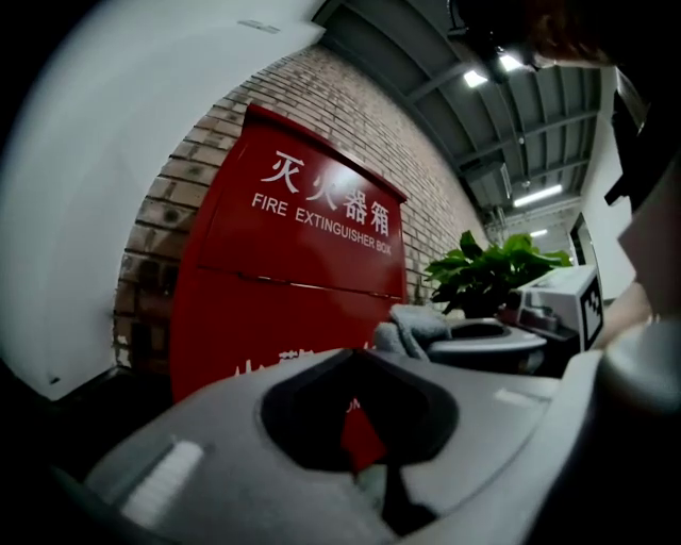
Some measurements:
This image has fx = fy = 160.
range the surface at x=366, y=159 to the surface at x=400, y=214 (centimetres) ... 48
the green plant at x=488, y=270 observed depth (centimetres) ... 39
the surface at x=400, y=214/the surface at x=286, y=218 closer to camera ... surface at x=286, y=218
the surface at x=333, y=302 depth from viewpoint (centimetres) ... 20
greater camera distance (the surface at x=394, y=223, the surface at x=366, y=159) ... surface at x=366, y=159
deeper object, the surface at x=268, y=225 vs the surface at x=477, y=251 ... surface at x=477, y=251
